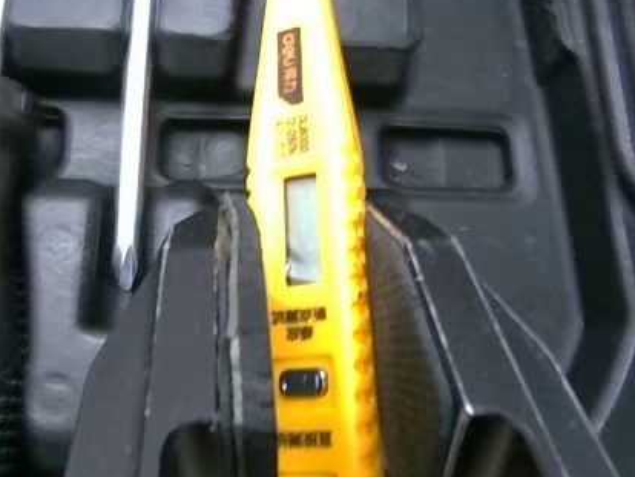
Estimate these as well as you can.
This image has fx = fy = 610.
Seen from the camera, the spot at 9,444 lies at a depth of 8.4 centimeters.
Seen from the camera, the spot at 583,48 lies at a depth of 13.0 centimeters.
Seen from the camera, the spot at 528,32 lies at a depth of 13.5 centimeters.
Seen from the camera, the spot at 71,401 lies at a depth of 8.8 centimeters.
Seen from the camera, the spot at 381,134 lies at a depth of 12.1 centimeters.
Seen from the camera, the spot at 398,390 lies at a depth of 7.5 centimeters.
